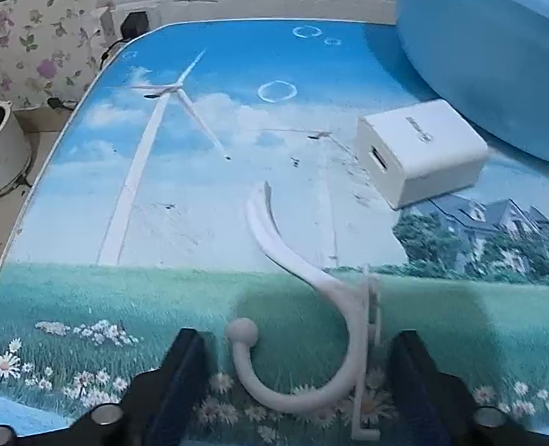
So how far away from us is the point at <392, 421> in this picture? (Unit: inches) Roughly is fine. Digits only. 4
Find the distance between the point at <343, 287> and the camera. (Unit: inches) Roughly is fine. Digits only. 5
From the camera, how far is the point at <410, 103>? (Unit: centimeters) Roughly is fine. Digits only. 20
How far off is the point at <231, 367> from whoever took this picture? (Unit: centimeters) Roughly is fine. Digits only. 12
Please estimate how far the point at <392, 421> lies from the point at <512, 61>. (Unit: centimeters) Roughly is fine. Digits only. 15
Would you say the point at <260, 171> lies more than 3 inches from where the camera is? yep
